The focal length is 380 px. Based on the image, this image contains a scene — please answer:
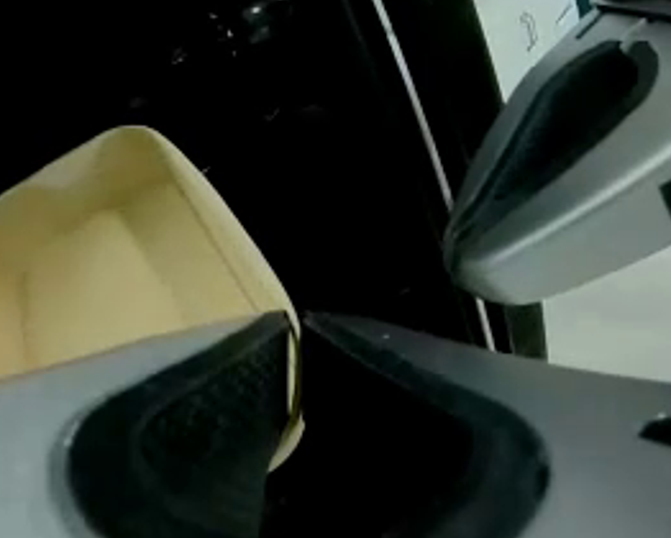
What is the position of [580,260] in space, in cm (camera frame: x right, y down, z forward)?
(6.3, 0.1, 9.7)

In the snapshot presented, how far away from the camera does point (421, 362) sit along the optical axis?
0.088 m

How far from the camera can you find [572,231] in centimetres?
9.1

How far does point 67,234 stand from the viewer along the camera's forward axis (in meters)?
0.162

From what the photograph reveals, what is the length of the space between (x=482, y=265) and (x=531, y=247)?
1.4cm

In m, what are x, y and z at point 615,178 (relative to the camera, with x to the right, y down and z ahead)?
(0.067, -0.017, 0.081)

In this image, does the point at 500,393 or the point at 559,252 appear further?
the point at 559,252

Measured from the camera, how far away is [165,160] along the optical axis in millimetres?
144

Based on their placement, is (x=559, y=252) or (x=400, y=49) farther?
(x=400, y=49)

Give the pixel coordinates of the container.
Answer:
[98, 254]

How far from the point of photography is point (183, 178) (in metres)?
0.137

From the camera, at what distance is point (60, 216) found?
0.157 m

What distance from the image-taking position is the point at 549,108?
11.5cm

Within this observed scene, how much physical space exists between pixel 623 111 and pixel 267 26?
194 mm

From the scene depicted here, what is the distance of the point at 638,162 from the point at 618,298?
42.40 inches

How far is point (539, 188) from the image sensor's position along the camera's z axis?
10.0cm

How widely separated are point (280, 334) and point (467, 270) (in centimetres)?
5.4
